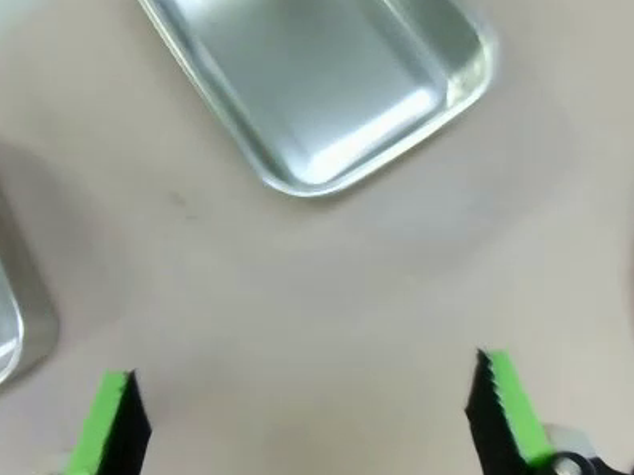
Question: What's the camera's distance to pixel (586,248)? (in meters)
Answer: 0.300 meters

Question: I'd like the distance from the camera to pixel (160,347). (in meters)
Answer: 0.308 meters

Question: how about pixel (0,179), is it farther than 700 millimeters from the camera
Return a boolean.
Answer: false

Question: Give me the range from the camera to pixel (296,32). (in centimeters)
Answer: 31.1 centimeters

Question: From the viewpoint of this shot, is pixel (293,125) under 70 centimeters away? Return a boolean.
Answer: true

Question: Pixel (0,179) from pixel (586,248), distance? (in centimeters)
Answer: 34.7 centimeters

